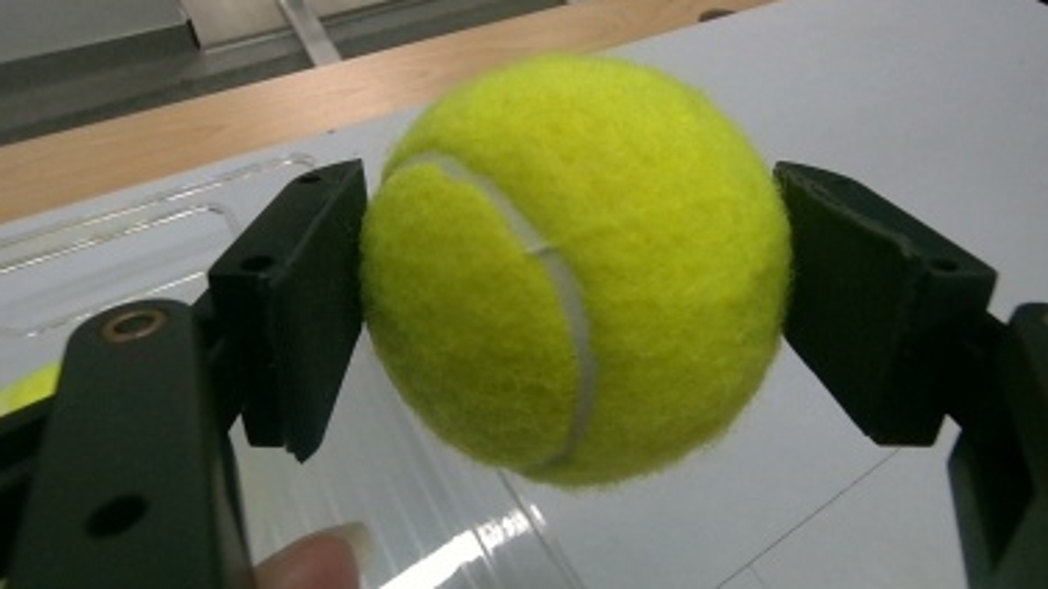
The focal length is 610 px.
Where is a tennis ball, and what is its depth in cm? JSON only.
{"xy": [574, 237], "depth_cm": 7.9}
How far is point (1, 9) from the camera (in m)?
1.379
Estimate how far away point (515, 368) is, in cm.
8.4
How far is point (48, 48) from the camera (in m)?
1.472
